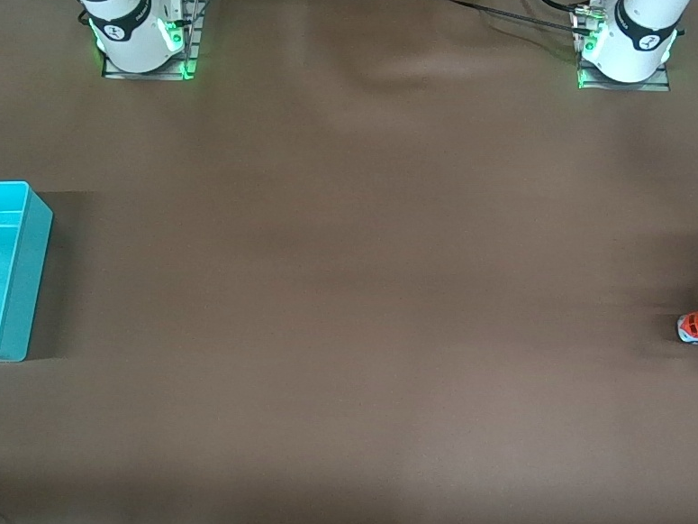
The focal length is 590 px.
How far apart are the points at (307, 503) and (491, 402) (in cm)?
35.8
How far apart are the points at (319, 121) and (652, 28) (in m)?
0.668
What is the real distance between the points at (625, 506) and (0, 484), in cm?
105.2
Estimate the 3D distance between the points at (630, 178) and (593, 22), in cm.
36.5
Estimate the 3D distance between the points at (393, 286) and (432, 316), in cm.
9.3
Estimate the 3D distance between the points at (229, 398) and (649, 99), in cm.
103.7
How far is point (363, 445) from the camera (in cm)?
101.0
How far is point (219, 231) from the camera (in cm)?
114.0
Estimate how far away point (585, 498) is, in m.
0.982
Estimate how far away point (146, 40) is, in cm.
119.7
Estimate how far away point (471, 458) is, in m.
1.005
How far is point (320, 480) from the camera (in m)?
0.994
